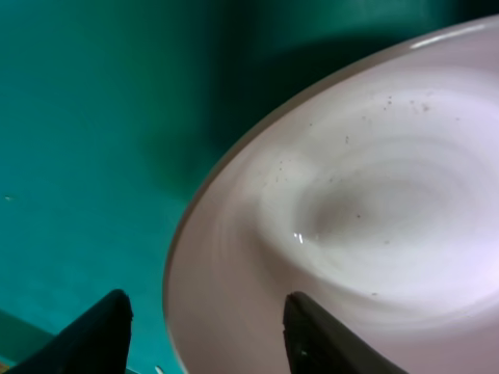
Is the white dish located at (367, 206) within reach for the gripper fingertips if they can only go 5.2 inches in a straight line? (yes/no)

Yes.

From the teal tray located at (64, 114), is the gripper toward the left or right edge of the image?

right

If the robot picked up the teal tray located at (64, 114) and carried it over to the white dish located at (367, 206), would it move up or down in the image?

down

